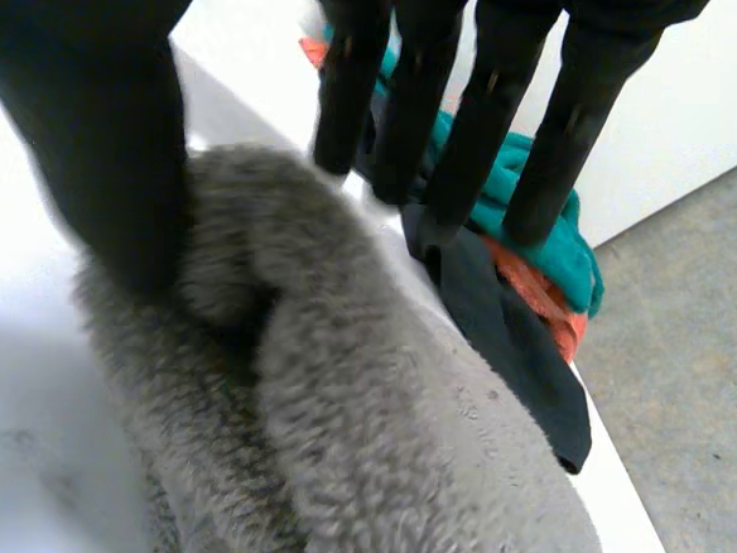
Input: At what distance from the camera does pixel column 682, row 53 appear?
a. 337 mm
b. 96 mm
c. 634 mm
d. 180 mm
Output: c. 634 mm
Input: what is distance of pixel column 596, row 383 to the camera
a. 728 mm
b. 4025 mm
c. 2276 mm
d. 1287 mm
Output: a. 728 mm
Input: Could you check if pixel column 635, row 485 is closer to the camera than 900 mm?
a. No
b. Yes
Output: b. Yes
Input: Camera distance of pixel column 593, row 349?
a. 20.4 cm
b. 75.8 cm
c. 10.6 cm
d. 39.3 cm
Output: b. 75.8 cm
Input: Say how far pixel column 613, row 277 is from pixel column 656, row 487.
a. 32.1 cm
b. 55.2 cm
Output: a. 32.1 cm
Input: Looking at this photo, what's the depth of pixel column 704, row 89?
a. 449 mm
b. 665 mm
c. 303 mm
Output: b. 665 mm
